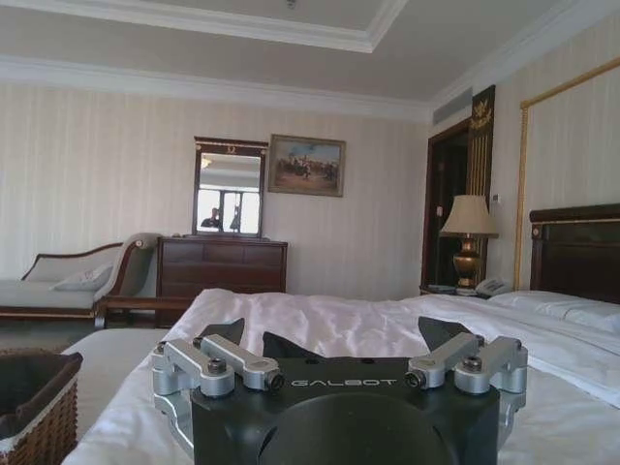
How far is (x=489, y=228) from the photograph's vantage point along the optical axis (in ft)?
9.16

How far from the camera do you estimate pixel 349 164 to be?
409.0 centimetres

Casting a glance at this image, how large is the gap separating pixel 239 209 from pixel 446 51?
2.33 m

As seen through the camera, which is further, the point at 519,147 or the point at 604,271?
the point at 519,147

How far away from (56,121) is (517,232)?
4133 mm

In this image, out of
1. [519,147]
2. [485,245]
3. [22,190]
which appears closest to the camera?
[519,147]

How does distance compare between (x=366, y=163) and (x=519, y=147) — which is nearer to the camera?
(x=519, y=147)

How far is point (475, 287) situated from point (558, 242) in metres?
0.72

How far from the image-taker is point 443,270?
4106 millimetres

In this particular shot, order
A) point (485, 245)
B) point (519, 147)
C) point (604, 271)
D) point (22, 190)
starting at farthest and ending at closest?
point (22, 190) > point (485, 245) > point (519, 147) > point (604, 271)

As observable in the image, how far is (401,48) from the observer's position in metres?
3.04

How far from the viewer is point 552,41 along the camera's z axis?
8.160 ft

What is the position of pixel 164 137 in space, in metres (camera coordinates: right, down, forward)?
(-1.461, -0.997, 3.771)

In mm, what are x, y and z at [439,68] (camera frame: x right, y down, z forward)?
(1130, -1500, 3361)

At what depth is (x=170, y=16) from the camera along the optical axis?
2819 mm

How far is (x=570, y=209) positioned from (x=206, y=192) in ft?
9.94

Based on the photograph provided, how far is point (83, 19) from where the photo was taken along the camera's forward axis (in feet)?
9.24

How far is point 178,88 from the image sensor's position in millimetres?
3788

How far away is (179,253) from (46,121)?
6.072ft

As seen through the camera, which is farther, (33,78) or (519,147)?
(33,78)

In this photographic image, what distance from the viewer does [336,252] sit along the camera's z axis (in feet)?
13.38

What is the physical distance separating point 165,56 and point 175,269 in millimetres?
1886

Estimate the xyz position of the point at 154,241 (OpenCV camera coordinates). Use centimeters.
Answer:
(-135.3, 3.5, 327.9)
